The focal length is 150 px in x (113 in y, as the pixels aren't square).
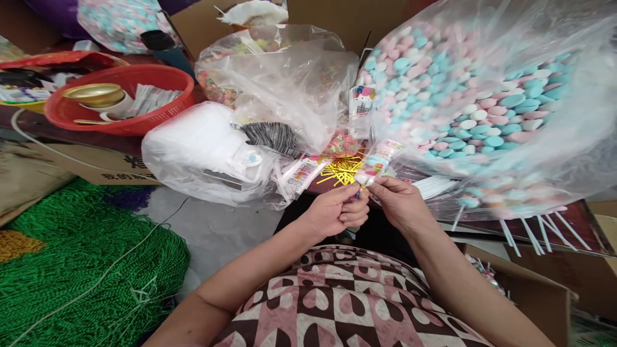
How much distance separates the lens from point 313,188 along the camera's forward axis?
0.327m

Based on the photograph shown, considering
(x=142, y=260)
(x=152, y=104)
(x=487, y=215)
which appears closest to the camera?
(x=487, y=215)

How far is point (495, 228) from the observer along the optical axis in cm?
30.1

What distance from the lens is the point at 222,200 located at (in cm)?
27.3

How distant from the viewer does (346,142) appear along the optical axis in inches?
13.15

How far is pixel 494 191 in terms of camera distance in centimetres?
28.9

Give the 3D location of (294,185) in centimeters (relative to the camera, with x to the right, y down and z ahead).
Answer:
(-2.5, 3.4, 31.7)

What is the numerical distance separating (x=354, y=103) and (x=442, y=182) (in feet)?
1.006

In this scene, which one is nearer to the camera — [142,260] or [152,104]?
[152,104]

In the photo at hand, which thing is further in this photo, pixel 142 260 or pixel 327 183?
pixel 142 260

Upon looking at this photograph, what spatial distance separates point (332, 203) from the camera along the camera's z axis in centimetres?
21.2

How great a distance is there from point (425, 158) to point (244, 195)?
1.278 ft

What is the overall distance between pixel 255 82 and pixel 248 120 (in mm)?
97

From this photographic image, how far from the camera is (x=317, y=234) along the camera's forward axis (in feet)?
0.735

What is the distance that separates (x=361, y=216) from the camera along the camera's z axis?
0.223 metres

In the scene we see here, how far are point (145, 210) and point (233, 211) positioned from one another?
0.571 m

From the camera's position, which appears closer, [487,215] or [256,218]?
[487,215]

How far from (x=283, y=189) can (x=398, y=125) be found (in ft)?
1.062

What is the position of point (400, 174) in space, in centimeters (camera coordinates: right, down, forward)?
(21.6, 0.3, 34.6)

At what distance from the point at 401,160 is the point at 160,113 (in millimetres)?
528

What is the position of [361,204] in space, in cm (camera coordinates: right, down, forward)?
(8.0, 6.0, 21.9)

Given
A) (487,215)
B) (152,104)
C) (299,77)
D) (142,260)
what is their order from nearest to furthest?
(487,215), (299,77), (152,104), (142,260)

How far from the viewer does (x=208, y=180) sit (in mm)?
325
